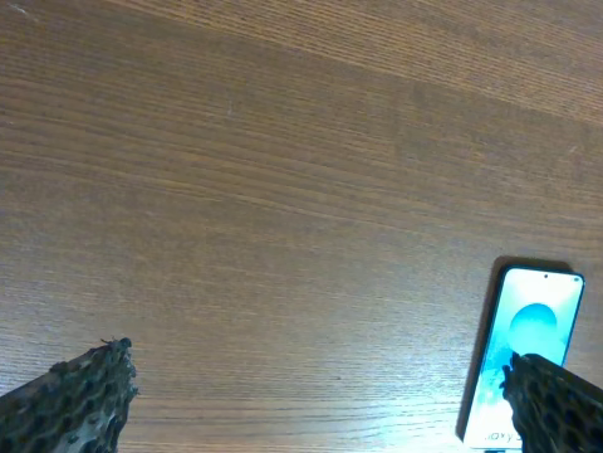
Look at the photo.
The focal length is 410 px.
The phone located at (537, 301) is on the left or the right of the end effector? right
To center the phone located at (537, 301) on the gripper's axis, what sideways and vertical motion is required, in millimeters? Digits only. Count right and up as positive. [167, -122]
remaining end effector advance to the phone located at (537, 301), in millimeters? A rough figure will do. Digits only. 193
